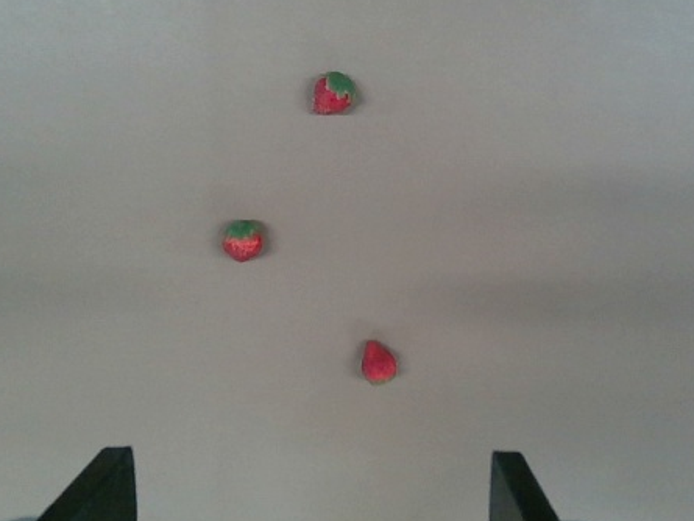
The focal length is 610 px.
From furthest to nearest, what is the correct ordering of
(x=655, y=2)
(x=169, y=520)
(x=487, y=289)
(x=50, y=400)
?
1. (x=169, y=520)
2. (x=50, y=400)
3. (x=487, y=289)
4. (x=655, y=2)

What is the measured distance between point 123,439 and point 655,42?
58.8cm

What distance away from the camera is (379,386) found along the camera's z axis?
56.9cm

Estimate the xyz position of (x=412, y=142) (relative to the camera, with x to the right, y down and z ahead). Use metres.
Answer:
(0.054, -0.097, 0.492)

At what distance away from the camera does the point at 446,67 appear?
0.471 meters

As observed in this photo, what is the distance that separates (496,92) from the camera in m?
0.477

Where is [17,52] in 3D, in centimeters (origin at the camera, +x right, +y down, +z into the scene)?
(-25.8, -16.3, 47.1)

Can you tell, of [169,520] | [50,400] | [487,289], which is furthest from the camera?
[169,520]

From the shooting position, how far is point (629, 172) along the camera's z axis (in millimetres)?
498

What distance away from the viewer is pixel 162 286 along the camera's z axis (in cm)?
53.7

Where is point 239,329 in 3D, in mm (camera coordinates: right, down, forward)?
(-97, 63, 551)

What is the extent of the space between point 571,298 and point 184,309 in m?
0.347

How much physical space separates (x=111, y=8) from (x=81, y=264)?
0.216 meters

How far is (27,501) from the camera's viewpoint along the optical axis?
2.028ft

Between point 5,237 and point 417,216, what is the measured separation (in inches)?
13.97

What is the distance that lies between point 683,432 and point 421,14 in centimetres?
46.7

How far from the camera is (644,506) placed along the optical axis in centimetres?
61.3

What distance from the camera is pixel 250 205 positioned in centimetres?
51.1

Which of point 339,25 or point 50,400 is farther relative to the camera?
point 50,400

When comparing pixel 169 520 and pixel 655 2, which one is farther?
pixel 169 520

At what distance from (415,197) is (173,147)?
0.669ft

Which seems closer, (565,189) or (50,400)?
(565,189)

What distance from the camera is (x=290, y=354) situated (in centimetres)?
55.9
